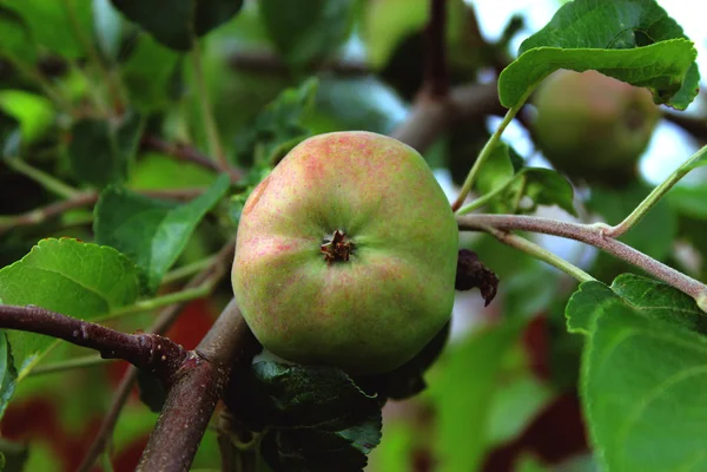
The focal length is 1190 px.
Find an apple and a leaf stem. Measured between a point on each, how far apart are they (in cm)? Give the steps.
Apple: at (348, 254), depth ≈ 32.3 cm
Leaf stem: at (207, 110), depth ≈ 48.4 cm
Gap in the image plane ≈ 8.0 cm
Depth gap = 48.4 - 32.3 = 16.1 cm
Straight-line distance = sqrt(gap in the image plane^2 + depth gap^2) = sqrt(8.0^2 + 16.1^2) = 18.0 cm
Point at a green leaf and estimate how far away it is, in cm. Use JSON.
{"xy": [151, 227], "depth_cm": 39.4}
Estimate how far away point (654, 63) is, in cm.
34.8
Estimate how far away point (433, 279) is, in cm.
32.5
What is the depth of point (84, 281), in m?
0.35
